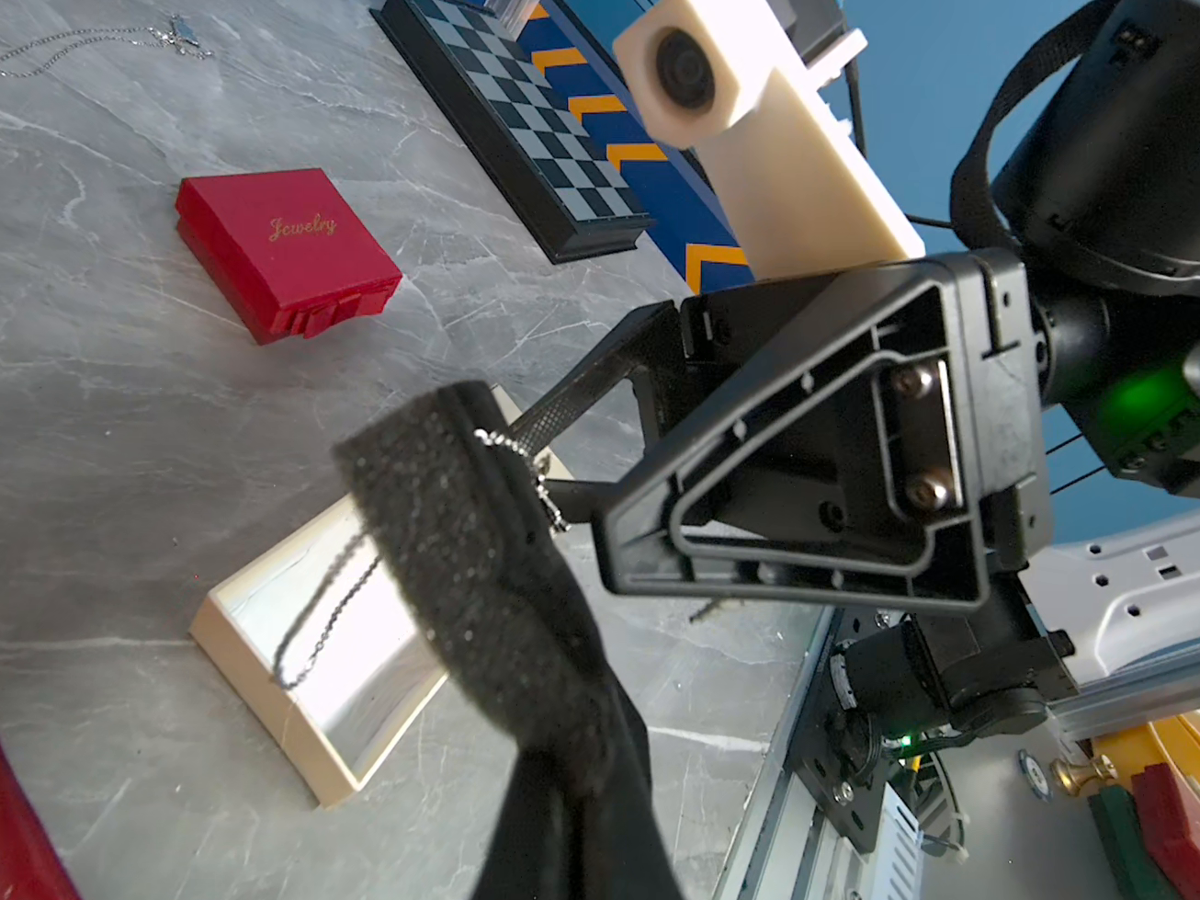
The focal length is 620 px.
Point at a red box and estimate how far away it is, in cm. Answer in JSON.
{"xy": [276, 235], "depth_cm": 33.0}
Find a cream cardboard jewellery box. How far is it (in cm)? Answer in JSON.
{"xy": [361, 667], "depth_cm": 26.9}
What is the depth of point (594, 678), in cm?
7.4
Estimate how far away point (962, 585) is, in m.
0.130
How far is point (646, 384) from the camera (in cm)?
18.2
